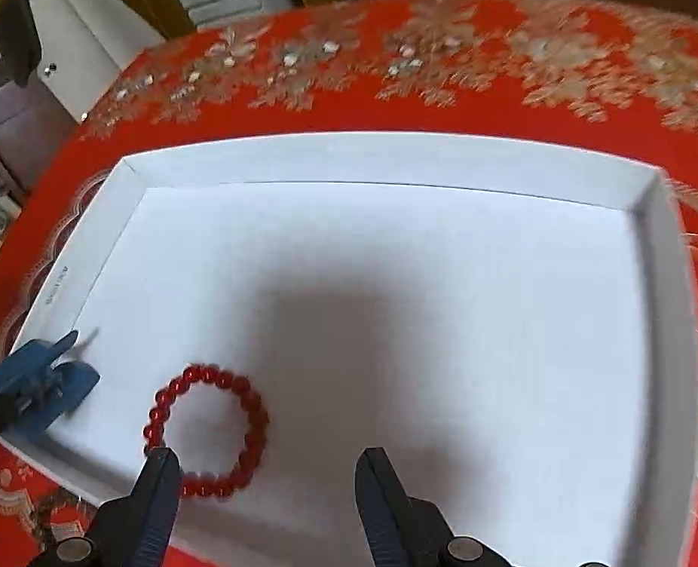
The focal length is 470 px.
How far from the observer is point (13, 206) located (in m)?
1.731

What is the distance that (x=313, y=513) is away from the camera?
171mm

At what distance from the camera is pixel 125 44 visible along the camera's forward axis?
0.659 meters

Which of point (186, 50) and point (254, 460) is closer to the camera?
point (254, 460)

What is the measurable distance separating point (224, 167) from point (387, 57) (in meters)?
0.166

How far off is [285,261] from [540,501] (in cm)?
17.0

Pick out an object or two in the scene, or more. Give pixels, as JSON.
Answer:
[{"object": "red bead bracelet", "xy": [211, 433]}]

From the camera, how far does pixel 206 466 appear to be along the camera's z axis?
0.625 ft

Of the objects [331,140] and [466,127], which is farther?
[466,127]

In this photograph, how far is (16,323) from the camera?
0.283m

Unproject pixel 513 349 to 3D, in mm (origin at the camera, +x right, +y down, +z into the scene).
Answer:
(73, 27, 193)

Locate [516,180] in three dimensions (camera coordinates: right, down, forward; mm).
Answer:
(91, -56, 235)

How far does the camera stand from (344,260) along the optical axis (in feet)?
0.779

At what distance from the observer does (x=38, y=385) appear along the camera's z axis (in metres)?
0.195

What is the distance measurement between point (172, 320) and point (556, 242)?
0.677ft

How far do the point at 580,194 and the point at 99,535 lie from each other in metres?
0.250

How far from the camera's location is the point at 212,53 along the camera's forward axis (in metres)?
0.429

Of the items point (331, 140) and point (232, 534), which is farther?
point (331, 140)
